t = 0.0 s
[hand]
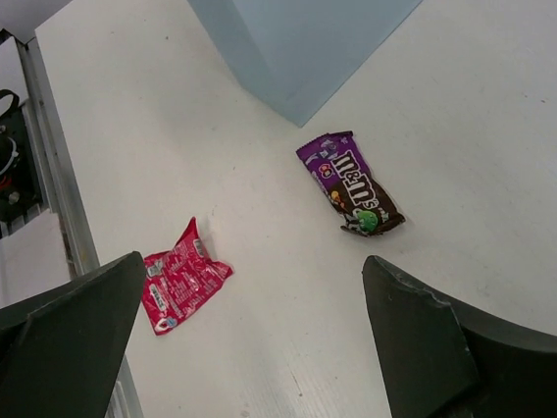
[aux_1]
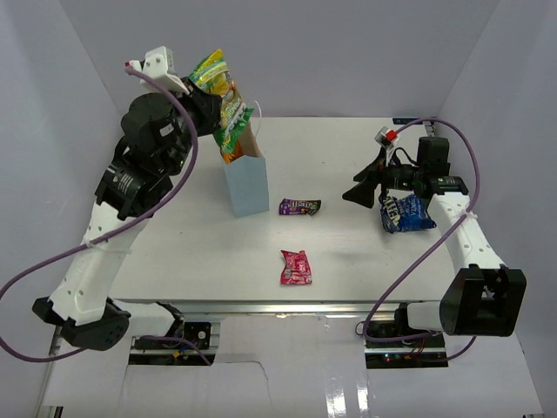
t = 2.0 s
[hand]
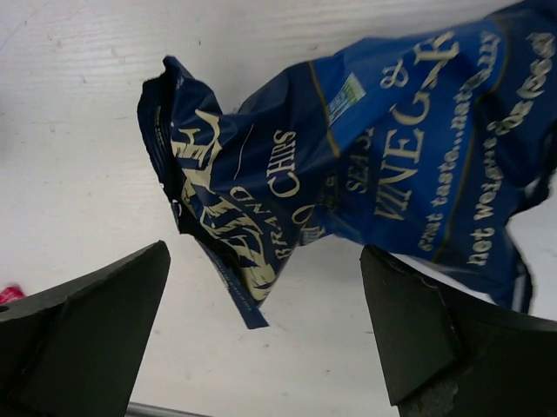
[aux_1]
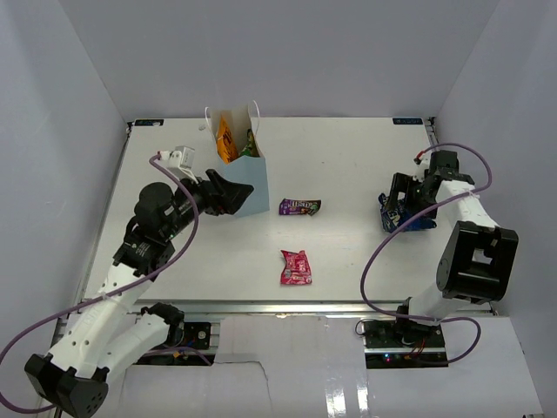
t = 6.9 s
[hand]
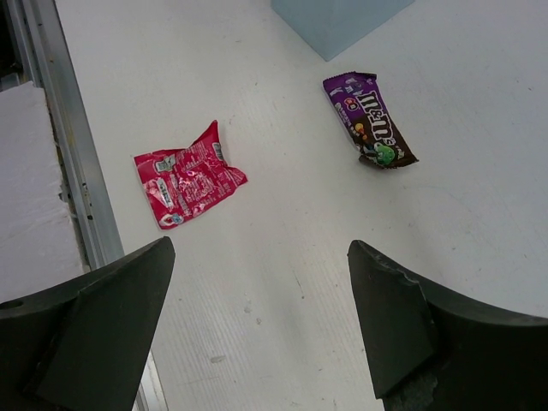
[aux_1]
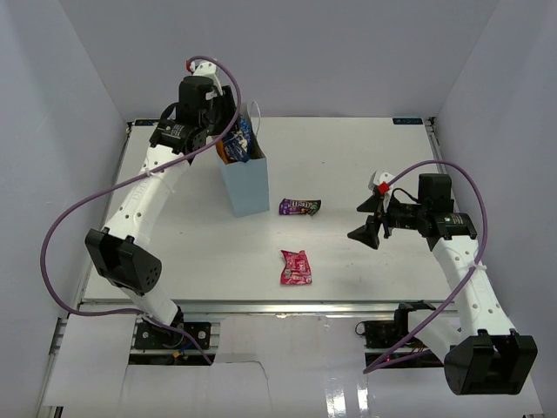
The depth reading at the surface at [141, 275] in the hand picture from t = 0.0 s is 14.9 cm.
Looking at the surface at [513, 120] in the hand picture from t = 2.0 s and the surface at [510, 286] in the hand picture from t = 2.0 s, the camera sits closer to the surface at [513, 120] in the hand picture from t = 2.0 s.
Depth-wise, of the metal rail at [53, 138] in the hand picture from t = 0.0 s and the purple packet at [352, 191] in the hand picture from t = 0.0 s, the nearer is the purple packet.
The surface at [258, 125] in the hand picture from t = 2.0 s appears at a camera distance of 12.0 cm.
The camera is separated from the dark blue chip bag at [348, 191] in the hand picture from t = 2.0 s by 13.6 cm.
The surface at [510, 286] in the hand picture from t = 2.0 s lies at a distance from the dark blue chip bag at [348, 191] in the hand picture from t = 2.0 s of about 8.0 cm.
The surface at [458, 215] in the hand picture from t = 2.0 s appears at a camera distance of 13.0 cm.
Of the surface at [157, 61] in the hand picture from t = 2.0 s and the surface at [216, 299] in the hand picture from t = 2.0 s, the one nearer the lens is the surface at [157, 61] in the hand picture from t = 2.0 s.
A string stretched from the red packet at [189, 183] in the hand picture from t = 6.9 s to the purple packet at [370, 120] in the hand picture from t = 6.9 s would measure 20.0 cm.
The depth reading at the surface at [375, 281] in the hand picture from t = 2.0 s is 12.8 cm.
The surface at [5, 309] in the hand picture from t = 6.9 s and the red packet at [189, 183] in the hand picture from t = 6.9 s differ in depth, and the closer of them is the surface at [5, 309] in the hand picture from t = 6.9 s.
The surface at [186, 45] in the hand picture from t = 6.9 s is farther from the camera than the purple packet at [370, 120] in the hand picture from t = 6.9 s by 6.7 cm.
